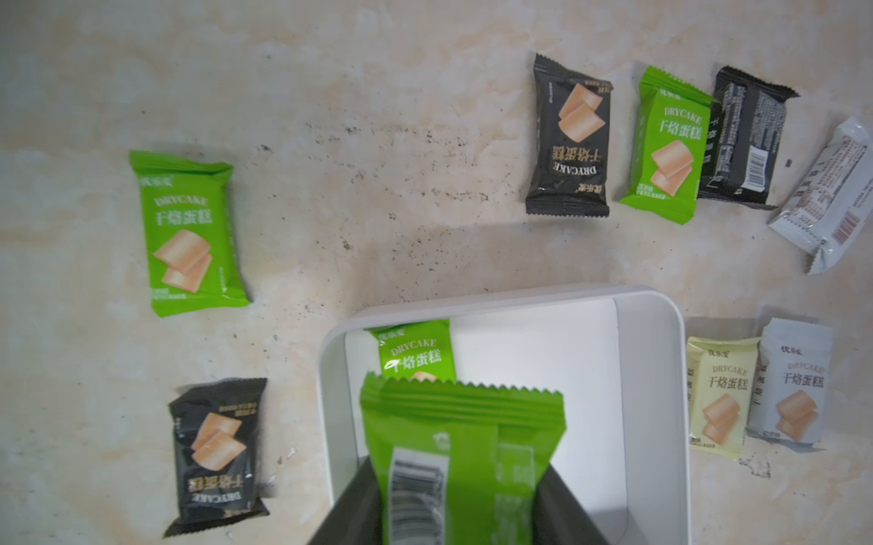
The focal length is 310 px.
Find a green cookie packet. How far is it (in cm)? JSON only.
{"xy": [674, 105], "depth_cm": 26.7}
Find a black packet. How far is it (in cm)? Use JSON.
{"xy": [568, 184], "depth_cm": 26.3}
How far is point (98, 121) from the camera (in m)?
0.23
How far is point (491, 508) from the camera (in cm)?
7.0
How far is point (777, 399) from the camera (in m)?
0.27
